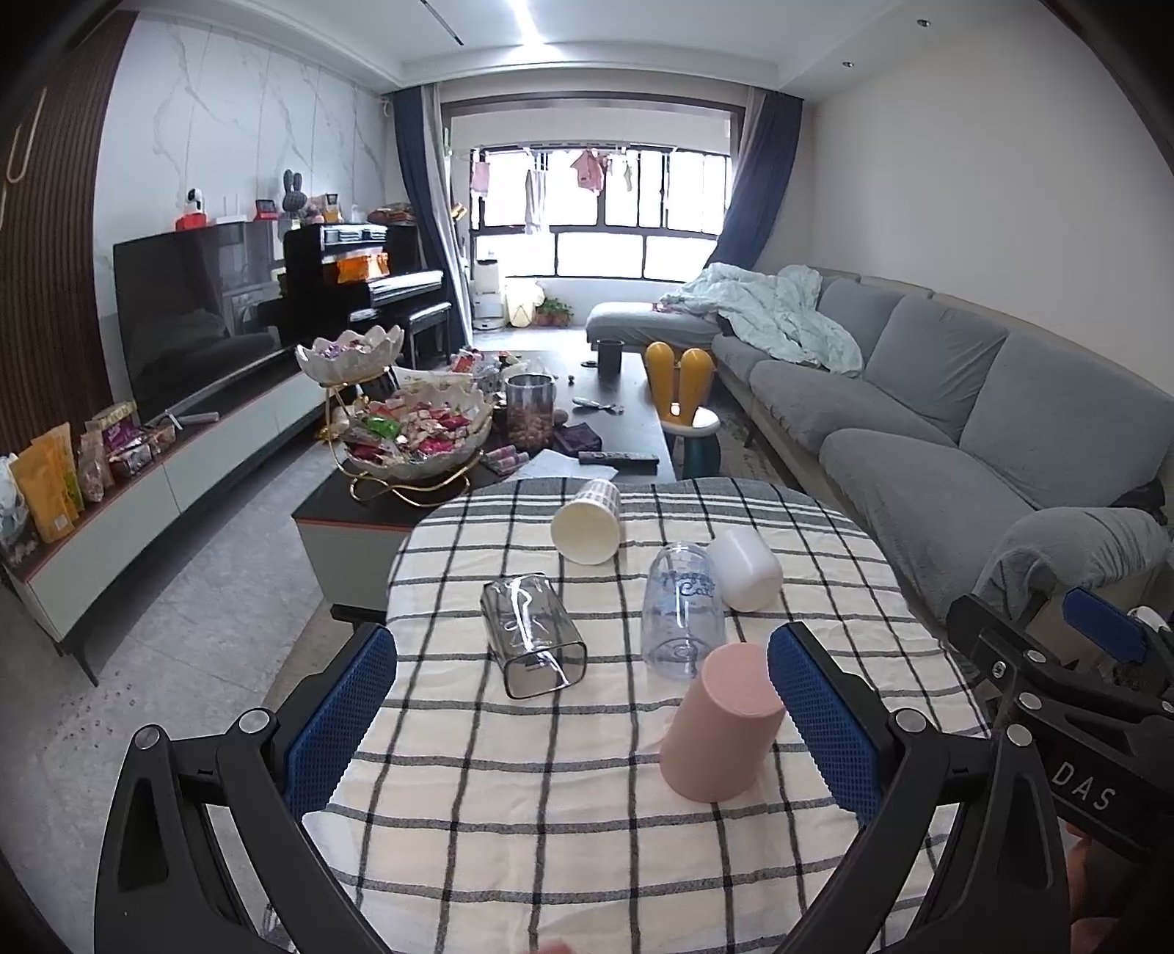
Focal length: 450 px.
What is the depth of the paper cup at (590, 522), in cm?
47.6
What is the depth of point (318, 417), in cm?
203.4
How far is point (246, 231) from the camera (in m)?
1.416
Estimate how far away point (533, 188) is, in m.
3.624
